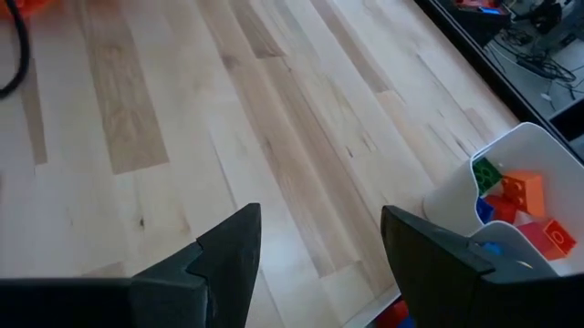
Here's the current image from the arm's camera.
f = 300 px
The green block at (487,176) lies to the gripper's right.
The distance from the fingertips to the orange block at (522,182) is 30.7 cm.
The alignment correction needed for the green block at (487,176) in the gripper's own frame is 20.5 cm right and 7.2 cm down.
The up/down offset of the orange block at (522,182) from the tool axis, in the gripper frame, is 7.1 cm down.
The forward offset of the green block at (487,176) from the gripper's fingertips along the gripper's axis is 21.3 cm.
